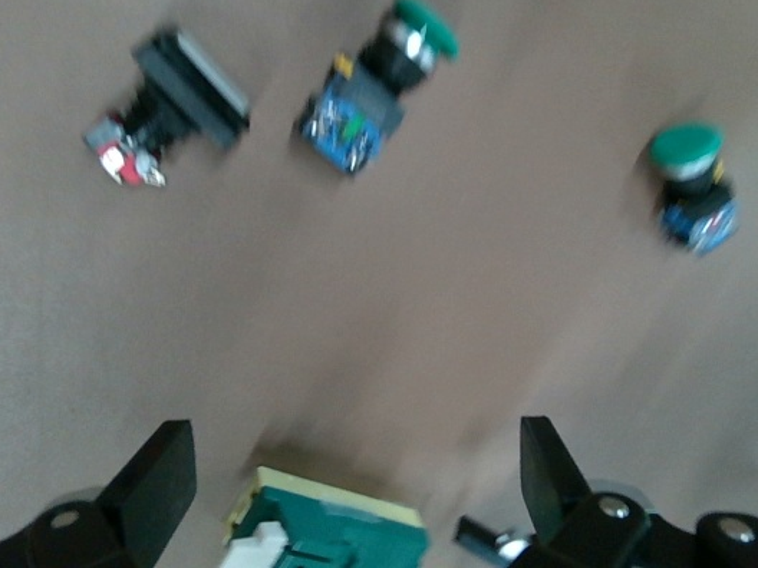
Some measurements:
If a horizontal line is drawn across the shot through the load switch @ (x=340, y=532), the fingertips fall above it.
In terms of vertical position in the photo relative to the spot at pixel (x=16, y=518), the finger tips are further up.
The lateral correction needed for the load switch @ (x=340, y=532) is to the left.
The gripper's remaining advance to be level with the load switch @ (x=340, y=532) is 13 centimetres.
